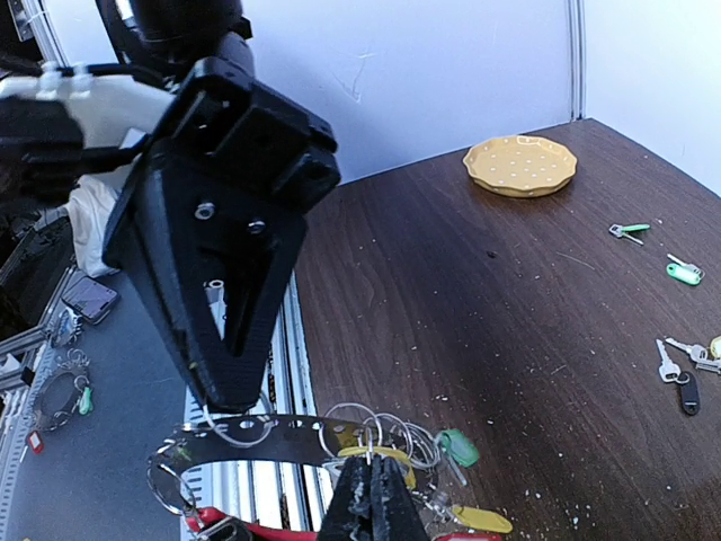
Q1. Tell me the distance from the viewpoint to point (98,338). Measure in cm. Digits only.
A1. 52.4

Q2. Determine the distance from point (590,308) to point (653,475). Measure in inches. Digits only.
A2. 7.8

